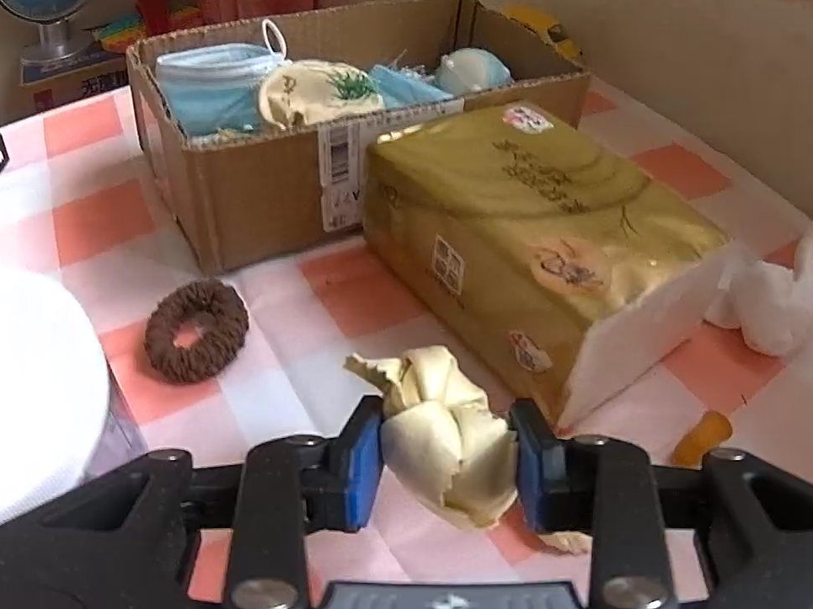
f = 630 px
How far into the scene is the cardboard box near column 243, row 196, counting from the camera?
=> about 25.7 cm
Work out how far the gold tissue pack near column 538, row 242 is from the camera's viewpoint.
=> about 22.1 cm
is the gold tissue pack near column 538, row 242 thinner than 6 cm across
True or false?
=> false
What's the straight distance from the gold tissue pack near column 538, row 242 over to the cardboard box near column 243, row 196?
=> about 12.6 cm
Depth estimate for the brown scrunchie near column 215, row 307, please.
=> about 24.4 cm
